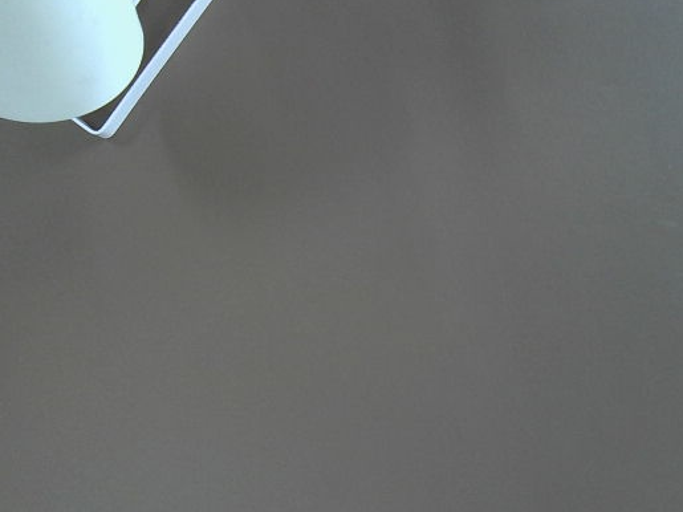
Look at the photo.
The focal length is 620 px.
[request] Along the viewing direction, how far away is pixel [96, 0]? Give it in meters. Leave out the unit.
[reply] 0.206
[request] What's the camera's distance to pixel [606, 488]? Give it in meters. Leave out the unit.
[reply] 0.317
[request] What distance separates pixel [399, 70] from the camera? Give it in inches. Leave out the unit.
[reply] 12.0
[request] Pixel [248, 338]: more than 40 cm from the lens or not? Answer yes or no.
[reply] no
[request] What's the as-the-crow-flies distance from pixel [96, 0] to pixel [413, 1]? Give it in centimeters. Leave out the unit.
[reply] 15.8
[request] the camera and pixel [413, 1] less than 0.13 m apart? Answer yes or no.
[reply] no
